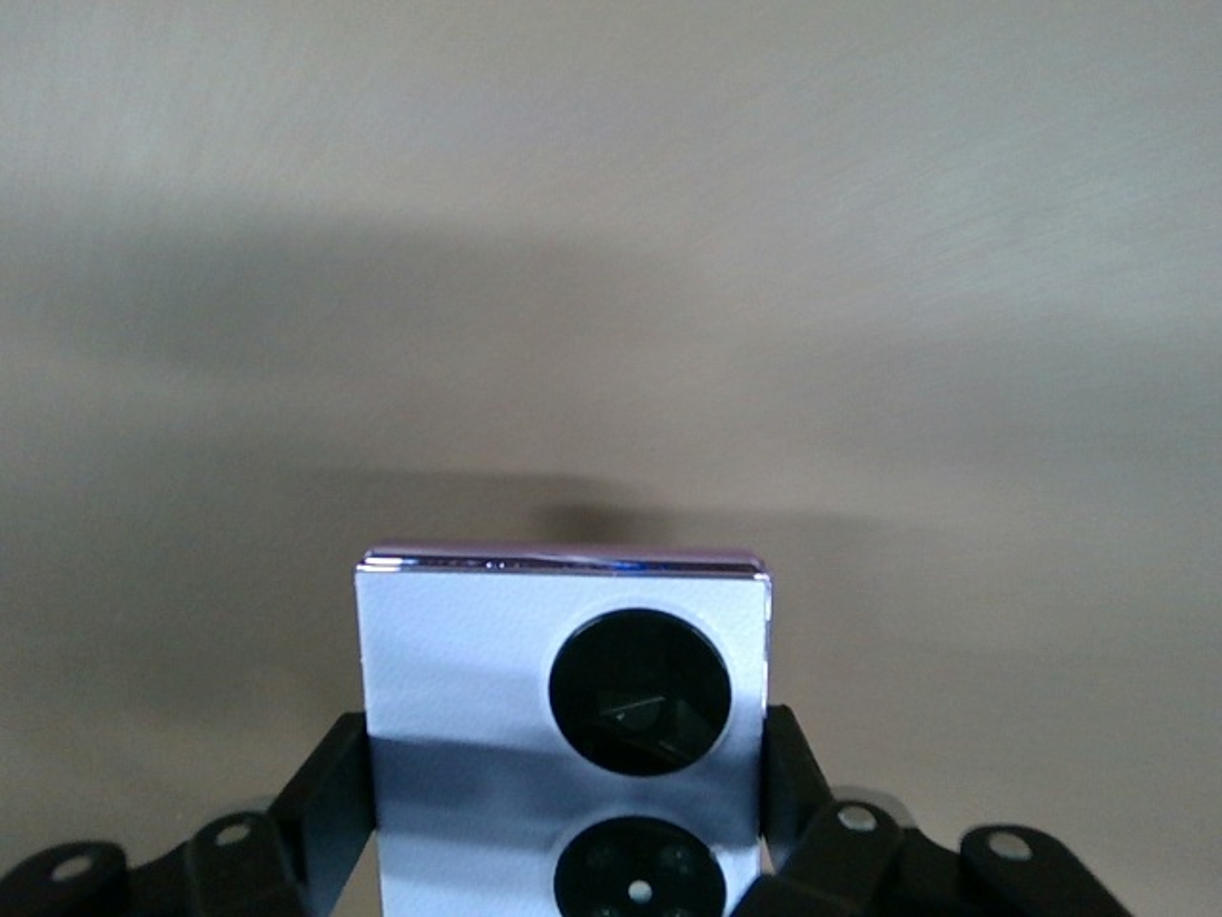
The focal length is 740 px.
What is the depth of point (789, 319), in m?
0.17
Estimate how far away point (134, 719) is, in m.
0.21
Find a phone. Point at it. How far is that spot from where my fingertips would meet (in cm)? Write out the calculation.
Where the fingertips would meet: pixel (566, 730), depth ≈ 16.4 cm
Phone: pixel (566, 696), depth ≈ 12.8 cm
Forward = object depth - fingertip depth = 12.8 - 16.4 = -3.6 cm
Right of the fingertips ≈ 0.2 cm
Down from the fingertips ≈ -1.9 cm
Straight-line distance = √(forward² + right² + down²) = √((-3.6)² + 0.2² + (-1.9)²) = 4.1 cm
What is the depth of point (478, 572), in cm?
12.7
